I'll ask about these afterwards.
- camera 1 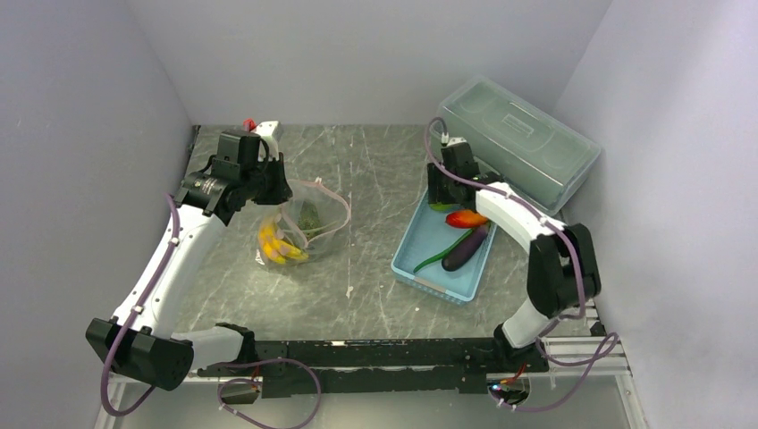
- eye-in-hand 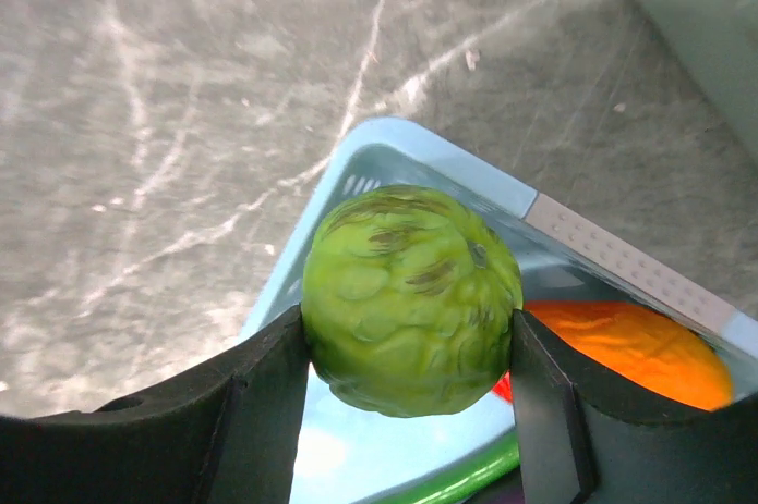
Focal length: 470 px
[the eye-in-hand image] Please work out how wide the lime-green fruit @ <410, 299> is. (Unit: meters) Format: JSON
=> {"result_m": 0.059}
